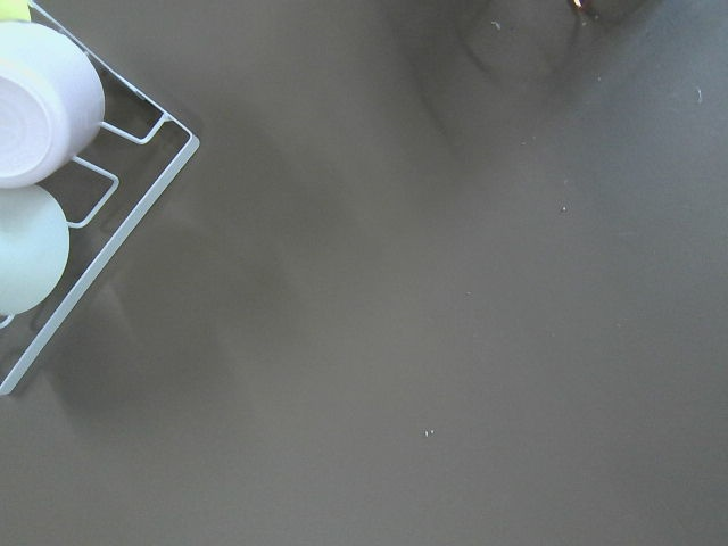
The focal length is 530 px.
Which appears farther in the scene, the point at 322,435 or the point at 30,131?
the point at 322,435

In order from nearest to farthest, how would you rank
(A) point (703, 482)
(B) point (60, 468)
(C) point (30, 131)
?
(C) point (30, 131) < (A) point (703, 482) < (B) point (60, 468)

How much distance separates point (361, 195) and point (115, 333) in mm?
197

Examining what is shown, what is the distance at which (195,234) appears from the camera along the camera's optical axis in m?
0.37

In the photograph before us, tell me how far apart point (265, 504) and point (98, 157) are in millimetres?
268

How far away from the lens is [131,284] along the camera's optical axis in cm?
37.1

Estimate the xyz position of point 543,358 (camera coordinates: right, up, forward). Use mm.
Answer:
(118, -55, 350)

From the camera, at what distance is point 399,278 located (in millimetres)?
360

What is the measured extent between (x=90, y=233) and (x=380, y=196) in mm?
206

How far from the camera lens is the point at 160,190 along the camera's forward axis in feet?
1.22

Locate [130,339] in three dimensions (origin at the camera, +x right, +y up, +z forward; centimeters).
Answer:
(-16.3, -4.4, 36.8)

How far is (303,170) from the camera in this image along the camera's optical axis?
370 mm

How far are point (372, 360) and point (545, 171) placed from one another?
0.17m

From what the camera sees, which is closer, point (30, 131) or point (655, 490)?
point (30, 131)

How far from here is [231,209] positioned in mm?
371

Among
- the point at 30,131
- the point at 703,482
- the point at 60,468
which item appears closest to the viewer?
the point at 30,131

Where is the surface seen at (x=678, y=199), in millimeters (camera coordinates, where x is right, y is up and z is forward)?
(210, 51, 353)

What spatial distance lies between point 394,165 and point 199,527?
0.28 meters

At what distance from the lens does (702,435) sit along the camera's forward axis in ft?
1.12

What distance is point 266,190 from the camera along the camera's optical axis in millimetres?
371

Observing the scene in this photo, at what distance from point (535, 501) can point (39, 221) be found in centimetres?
33.8

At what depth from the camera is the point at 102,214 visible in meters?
0.37
